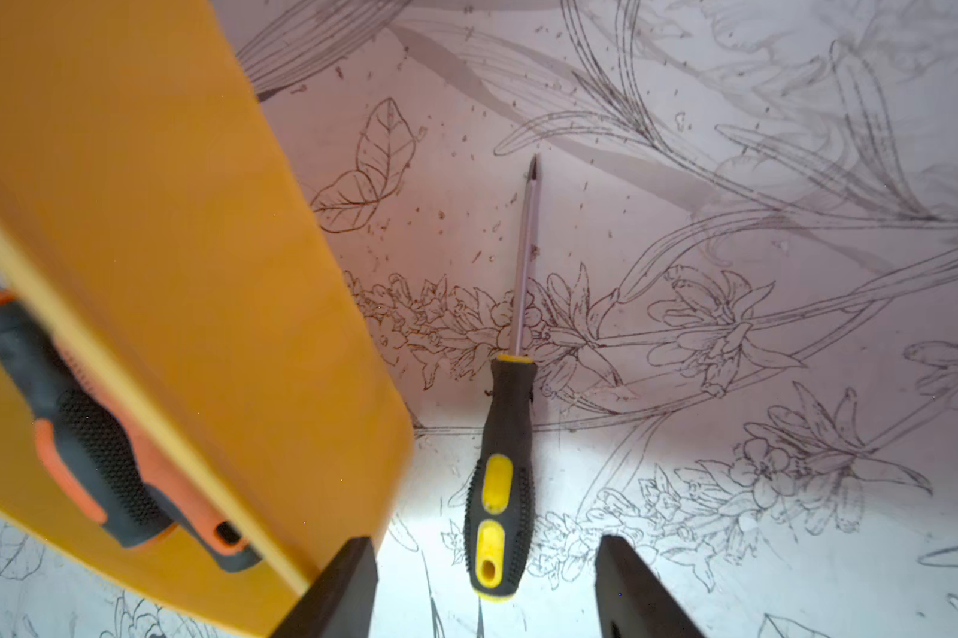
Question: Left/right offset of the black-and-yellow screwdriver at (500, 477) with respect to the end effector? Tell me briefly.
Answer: Just about 0.005 m right.

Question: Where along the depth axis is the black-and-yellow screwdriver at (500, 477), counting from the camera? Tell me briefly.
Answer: Estimated at 0.144 m.

